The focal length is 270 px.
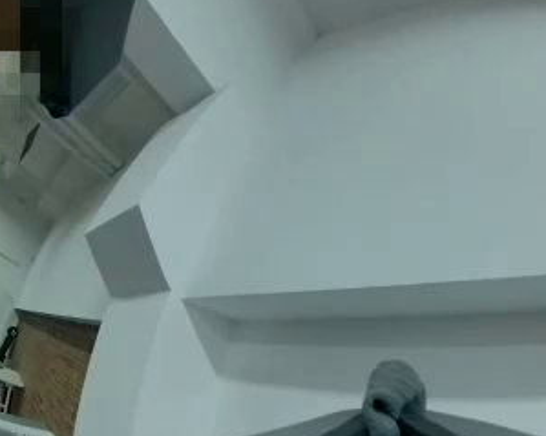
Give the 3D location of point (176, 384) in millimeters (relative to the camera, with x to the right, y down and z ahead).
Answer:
(-236, 342, 567)

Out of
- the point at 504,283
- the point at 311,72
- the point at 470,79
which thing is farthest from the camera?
the point at 311,72

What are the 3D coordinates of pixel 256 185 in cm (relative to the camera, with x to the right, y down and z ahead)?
(-4.1, -8.1, 73.3)

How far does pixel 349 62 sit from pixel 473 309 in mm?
982

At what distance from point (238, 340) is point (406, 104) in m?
0.700

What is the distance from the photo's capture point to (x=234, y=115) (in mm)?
893

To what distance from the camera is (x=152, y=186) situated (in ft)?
2.149

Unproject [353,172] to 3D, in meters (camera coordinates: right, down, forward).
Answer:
(0.152, -0.094, 0.538)

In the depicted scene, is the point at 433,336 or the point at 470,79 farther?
the point at 470,79

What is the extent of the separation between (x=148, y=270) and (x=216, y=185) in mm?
275

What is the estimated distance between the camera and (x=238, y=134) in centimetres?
89.2

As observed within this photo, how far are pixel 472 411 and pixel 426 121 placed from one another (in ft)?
1.863

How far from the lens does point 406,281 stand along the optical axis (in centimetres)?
32.4

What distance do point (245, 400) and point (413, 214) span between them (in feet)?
1.727

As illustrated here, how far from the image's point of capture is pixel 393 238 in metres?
0.381

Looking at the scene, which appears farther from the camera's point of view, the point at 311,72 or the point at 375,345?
the point at 311,72

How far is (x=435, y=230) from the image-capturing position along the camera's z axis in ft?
1.127

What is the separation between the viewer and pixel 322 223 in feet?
1.628

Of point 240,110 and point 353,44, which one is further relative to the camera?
point 353,44

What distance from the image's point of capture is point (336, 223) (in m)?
0.474

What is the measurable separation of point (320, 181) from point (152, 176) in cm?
39.3

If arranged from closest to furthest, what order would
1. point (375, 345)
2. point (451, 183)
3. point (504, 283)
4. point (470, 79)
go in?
point (504, 283) → point (451, 183) → point (375, 345) → point (470, 79)

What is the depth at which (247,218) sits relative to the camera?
0.658m
